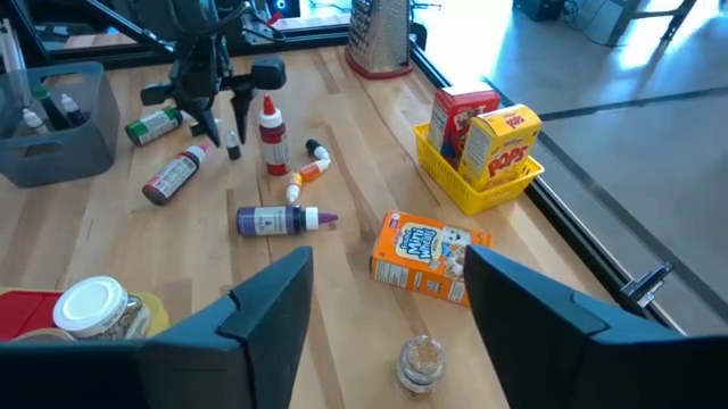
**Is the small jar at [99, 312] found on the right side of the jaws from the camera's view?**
No.

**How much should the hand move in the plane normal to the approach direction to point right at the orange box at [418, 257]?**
Right by 4.8 cm and down by 13.7 cm.

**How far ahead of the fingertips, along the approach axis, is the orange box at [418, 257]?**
Roughly 25.0 cm.

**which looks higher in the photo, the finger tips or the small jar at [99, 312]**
The finger tips.

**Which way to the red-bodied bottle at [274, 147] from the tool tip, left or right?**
Left.

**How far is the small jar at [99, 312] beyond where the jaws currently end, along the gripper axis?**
Roughly 12.6 cm.

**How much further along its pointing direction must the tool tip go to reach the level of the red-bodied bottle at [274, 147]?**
Roughly 39.4 cm.

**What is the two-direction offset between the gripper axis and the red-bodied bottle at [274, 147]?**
Left by 12.8 cm and down by 5.1 cm.

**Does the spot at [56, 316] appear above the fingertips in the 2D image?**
No.

